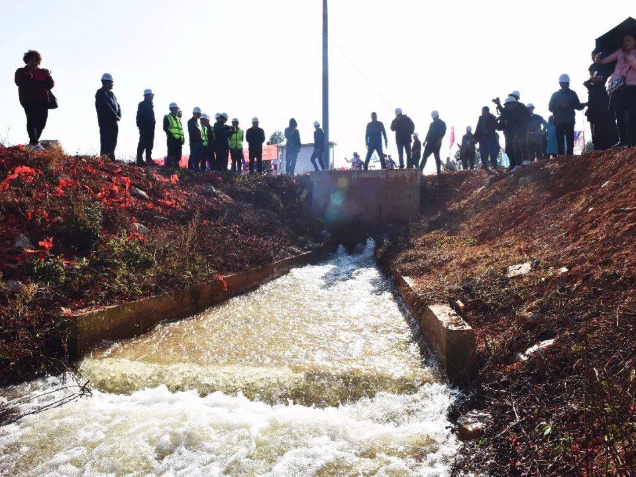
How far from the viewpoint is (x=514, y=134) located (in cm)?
1041

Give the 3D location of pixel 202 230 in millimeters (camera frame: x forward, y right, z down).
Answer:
(7876, -2113, -140)

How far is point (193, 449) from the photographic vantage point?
3043 mm

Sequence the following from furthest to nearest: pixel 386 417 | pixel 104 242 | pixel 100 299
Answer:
pixel 104 242, pixel 100 299, pixel 386 417

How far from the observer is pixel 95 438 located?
3207 mm

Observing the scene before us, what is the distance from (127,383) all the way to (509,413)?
10.9 ft

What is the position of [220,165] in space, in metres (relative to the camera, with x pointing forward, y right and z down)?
(12.72, -2.87, -2.15)

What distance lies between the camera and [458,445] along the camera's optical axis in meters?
2.93

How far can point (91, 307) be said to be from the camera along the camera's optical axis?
4.76 meters

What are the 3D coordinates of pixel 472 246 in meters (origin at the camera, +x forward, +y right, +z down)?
(7.22, 2.64, 0.14)

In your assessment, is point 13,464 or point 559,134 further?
point 559,134

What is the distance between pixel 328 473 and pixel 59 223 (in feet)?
16.2

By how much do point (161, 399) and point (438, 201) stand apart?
10385 mm

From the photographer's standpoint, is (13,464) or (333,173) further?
(333,173)

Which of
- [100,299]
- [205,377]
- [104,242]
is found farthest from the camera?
[104,242]

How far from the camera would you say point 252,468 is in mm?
2842

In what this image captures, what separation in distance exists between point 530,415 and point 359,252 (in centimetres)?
903

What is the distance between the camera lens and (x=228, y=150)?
499 inches

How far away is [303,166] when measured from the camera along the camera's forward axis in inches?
1160

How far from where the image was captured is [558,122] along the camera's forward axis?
8.97 meters

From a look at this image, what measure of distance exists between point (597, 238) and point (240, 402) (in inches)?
157

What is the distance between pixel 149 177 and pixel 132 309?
181 inches

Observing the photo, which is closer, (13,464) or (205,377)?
(13,464)
